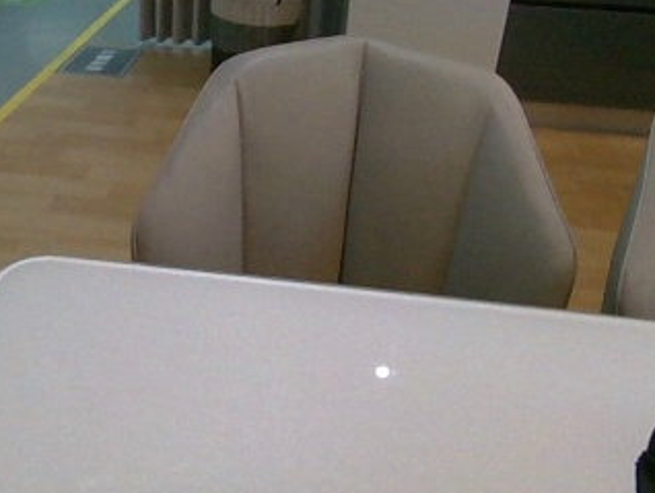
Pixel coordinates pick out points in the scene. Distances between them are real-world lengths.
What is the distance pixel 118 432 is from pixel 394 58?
54.2 cm

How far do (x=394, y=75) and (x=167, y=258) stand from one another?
32.7 centimetres

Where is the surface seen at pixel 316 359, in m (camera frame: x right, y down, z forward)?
(-0.011, 0.097, 0.705)

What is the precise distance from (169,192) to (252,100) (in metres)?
0.142

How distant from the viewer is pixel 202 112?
0.923 meters

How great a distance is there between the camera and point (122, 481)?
1.829ft

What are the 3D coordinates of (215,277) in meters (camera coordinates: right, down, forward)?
(-0.111, 0.030, 0.803)

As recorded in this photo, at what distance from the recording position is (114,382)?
2.149ft

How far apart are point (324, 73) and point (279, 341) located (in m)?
0.358

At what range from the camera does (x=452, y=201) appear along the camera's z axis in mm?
947

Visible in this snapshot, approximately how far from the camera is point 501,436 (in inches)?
25.33

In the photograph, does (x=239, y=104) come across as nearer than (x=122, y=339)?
No

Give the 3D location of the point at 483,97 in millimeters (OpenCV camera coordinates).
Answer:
(166, -161, 927)

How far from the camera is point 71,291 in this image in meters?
0.759

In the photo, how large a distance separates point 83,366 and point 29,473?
12.9cm

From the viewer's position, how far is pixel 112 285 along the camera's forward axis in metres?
0.776

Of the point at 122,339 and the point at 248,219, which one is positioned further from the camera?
the point at 248,219

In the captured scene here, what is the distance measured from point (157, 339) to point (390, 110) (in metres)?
0.398

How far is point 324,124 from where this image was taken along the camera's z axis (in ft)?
3.118

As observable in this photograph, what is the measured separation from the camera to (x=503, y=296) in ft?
2.988
